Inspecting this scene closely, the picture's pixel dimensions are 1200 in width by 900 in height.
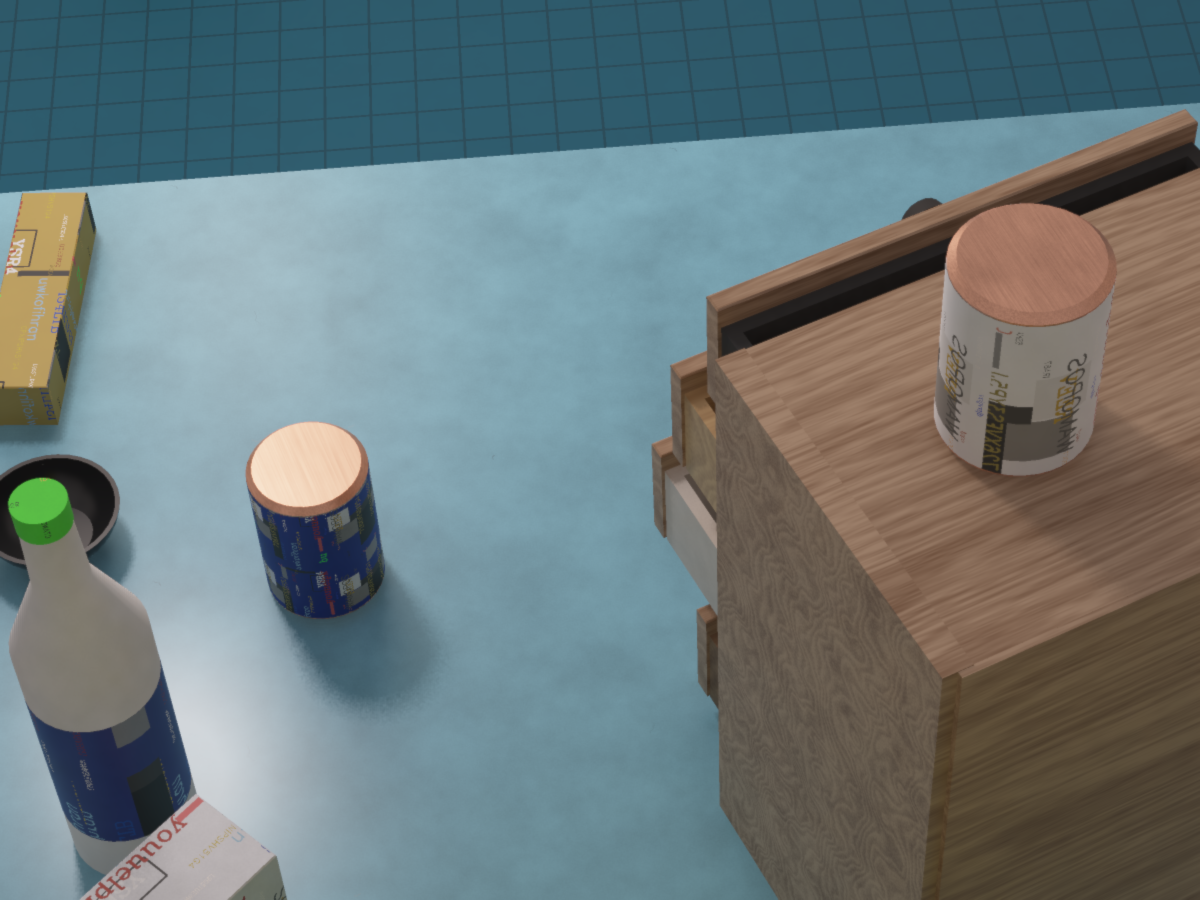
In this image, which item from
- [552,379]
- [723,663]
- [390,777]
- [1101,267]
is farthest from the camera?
[552,379]

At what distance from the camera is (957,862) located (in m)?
1.323

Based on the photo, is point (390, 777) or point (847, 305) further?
point (390, 777)

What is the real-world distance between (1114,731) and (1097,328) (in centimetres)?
21.0

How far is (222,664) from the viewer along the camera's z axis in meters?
1.702

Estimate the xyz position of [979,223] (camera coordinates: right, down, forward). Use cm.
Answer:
(16.8, -10.0, 122.3)

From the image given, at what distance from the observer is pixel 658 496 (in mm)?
1588

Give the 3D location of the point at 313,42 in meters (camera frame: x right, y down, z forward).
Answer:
(-0.308, -0.438, 2.978)

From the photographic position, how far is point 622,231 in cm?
192.9

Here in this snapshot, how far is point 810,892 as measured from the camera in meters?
1.514

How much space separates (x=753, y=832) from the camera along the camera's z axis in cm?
157.6

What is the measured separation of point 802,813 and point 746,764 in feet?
0.238

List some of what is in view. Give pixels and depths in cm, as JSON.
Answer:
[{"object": "box", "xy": [42, 304], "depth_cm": 185.2}]

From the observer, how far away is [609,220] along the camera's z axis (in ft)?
6.352

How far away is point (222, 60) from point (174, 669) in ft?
4.551

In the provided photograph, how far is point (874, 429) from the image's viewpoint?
129.3 cm

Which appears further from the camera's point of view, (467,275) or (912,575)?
(467,275)

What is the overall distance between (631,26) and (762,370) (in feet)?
5.604
